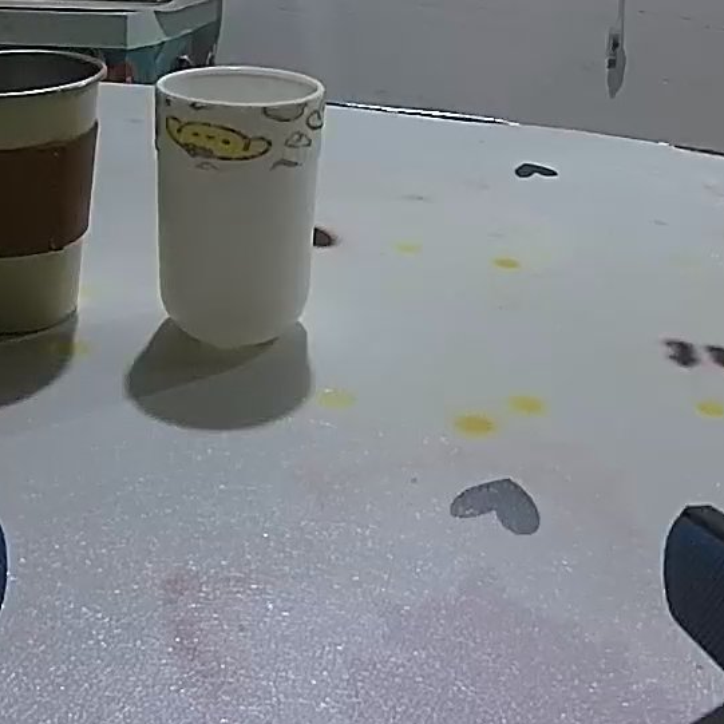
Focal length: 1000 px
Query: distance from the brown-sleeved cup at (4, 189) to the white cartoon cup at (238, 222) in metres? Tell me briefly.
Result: Looks like 0.087 metres.
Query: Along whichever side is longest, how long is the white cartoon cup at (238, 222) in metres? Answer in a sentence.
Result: I'd put the white cartoon cup at (238, 222) at 0.107 metres.
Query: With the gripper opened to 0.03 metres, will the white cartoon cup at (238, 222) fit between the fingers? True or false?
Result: False.
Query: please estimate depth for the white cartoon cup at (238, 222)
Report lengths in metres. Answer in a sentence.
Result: That's 0.351 metres.
